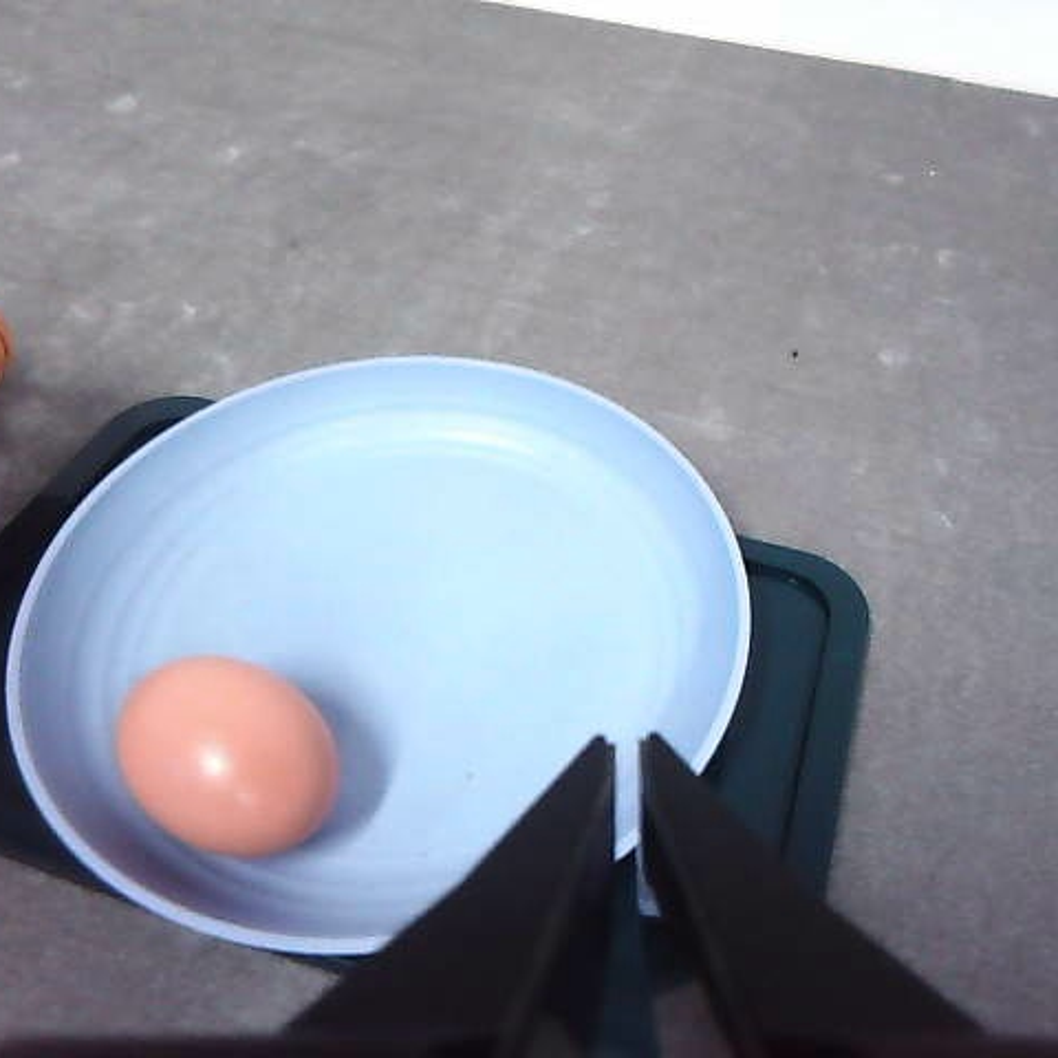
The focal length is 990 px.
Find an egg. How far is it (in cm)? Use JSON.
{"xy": [230, 759], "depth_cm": 23.2}
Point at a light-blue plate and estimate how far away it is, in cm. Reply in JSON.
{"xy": [494, 574], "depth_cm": 31.4}
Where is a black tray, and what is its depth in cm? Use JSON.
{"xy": [776, 765], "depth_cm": 28.0}
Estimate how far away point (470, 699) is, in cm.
28.6
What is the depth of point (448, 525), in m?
0.324
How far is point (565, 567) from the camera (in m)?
0.316
